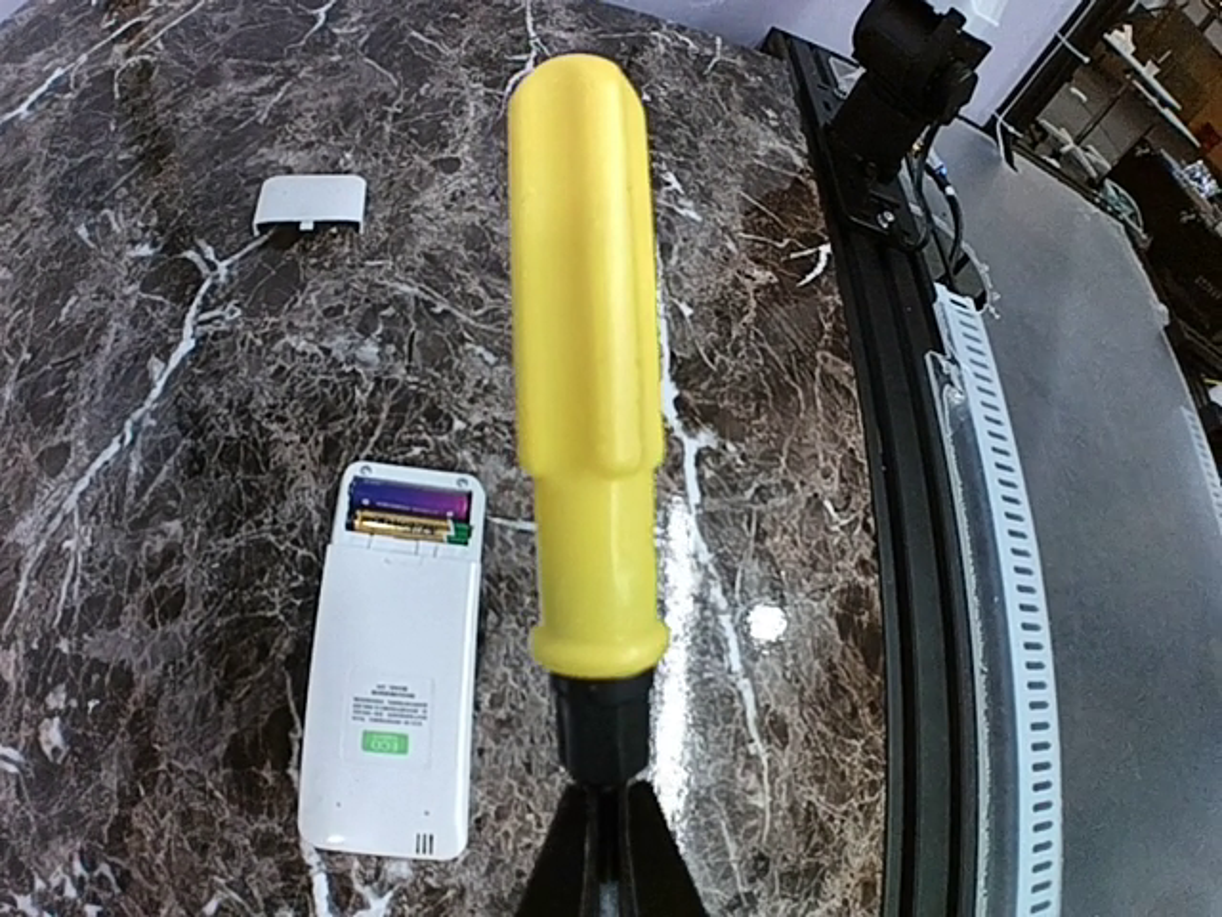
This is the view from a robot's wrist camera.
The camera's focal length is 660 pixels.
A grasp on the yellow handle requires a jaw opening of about 17 millimetres.
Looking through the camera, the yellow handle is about 75 millimetres away.
